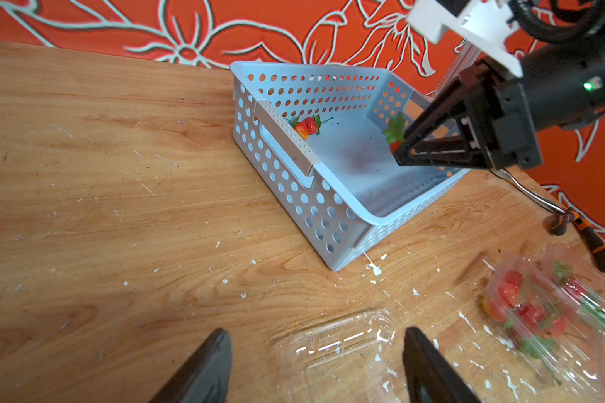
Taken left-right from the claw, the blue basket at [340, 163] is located 3.2 cm to the right.
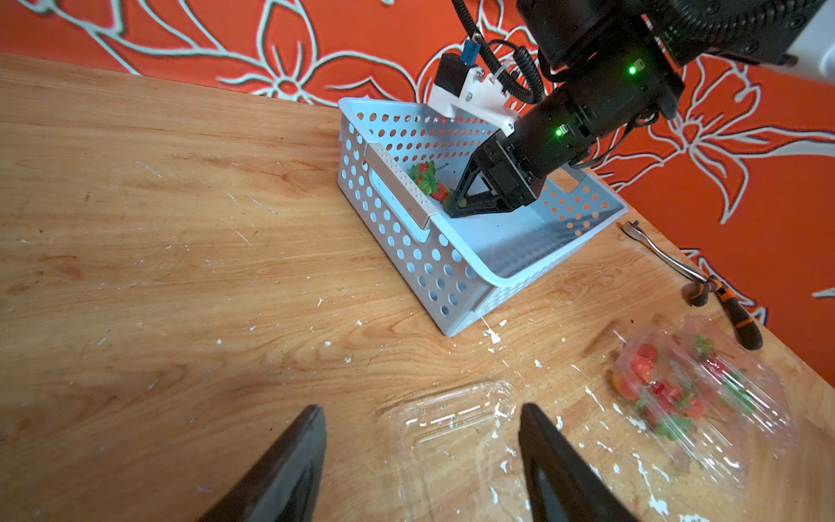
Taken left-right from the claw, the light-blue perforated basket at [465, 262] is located 2.8 cm to the right.
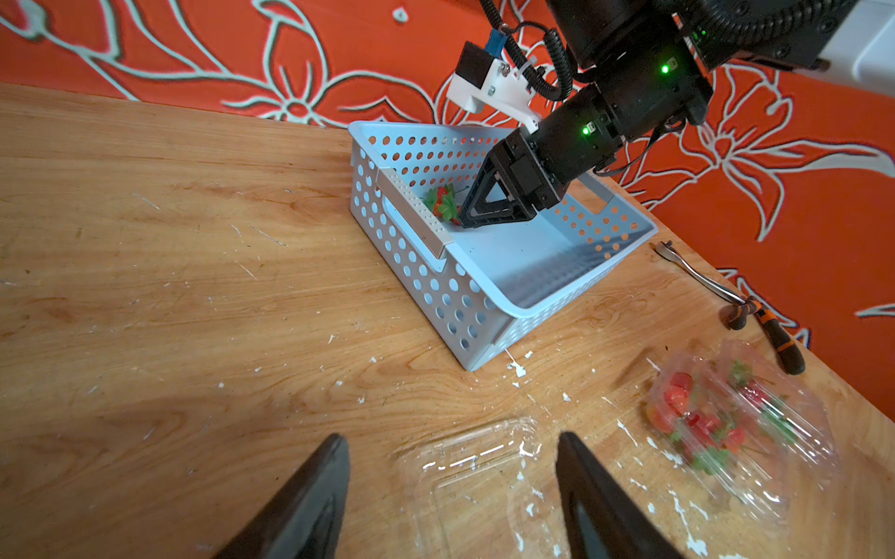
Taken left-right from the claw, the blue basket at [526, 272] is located 8.4 cm to the right.
